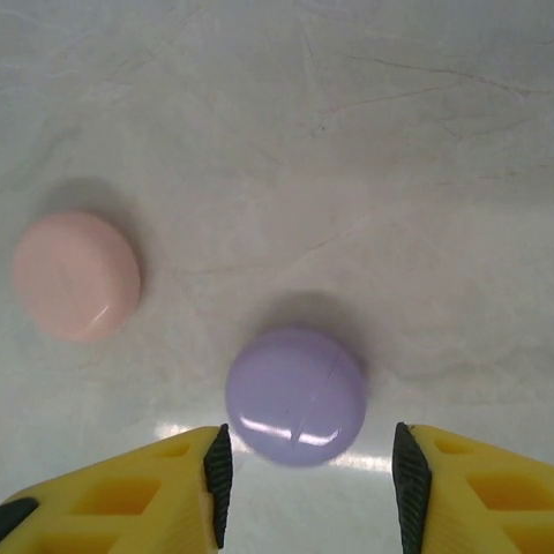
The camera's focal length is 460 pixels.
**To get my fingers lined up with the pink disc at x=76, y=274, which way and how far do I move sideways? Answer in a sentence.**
That's 3 inches to the left.

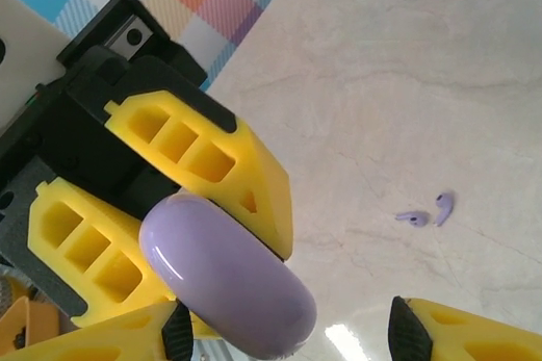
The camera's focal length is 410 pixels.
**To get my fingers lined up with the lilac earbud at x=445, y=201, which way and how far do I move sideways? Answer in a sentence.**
That's 6 inches to the right.

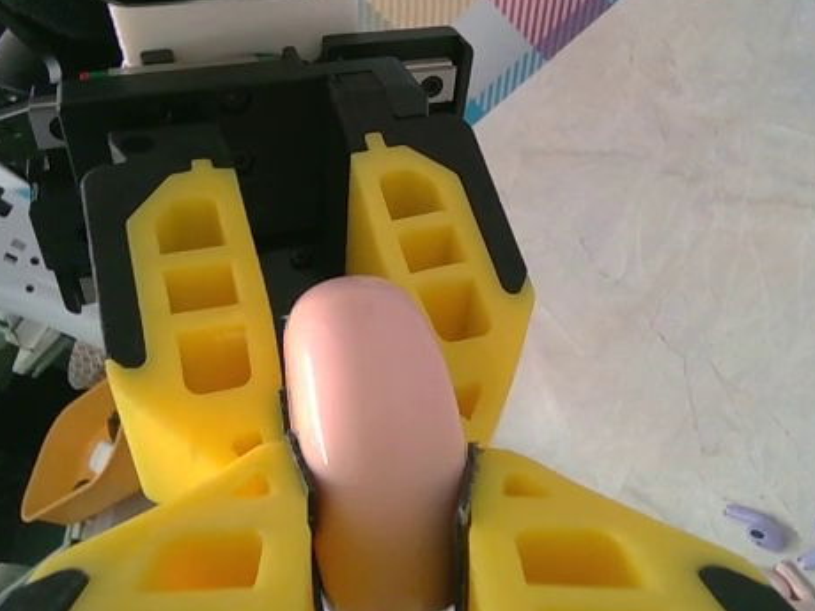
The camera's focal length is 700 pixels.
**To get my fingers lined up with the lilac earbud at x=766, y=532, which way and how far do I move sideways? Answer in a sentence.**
That's 7 inches to the right.

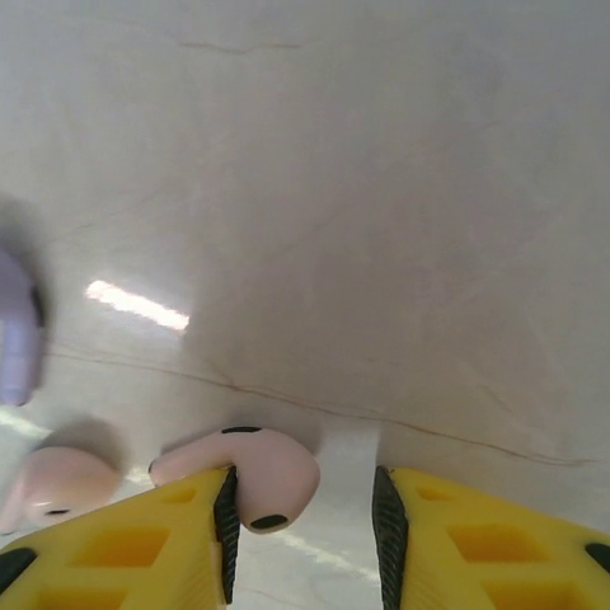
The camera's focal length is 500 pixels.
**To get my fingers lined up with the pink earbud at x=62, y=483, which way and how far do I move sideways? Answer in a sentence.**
That's 2 inches to the left.

